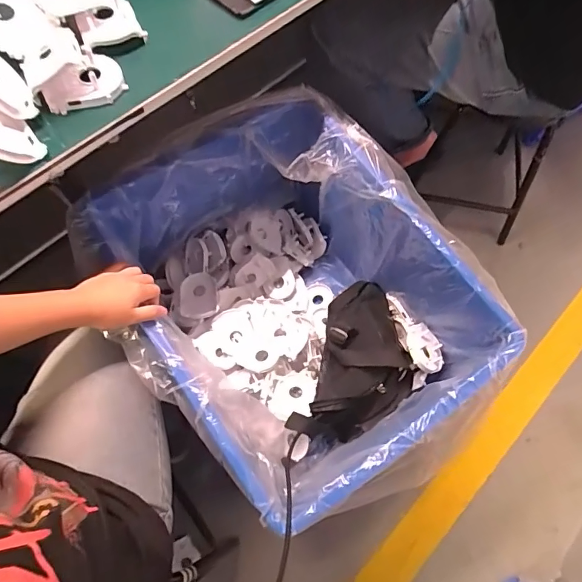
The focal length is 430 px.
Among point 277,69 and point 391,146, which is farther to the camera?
point 391,146

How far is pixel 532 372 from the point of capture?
1.067m

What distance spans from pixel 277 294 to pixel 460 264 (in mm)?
354

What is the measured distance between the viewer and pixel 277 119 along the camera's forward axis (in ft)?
2.273

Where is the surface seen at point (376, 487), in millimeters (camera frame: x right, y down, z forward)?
(121, 279, 587)

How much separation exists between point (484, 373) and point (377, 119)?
2.172 feet

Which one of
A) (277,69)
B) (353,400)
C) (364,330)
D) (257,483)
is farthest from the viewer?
(277,69)

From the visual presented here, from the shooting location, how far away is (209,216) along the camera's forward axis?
2.537 feet

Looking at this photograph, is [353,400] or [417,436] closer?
[417,436]

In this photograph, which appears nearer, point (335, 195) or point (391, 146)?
point (335, 195)

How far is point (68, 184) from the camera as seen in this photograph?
0.738 m

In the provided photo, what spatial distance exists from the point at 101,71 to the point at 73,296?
246mm

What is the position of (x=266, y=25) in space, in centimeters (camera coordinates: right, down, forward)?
(-3.0, -32.5, 54.2)

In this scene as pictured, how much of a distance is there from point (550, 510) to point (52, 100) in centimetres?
125.1

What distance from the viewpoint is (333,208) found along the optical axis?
32.28 inches

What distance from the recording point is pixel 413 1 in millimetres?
714

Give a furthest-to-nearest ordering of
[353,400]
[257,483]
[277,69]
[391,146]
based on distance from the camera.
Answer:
[391,146] → [277,69] → [353,400] → [257,483]

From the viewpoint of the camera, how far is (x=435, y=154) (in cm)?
106.3

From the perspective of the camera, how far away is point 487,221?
1188 millimetres

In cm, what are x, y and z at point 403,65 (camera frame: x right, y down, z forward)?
(21.7, -43.4, 84.0)

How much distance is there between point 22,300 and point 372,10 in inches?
26.48

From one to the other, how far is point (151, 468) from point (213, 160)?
1.450 ft

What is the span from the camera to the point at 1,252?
2.670ft
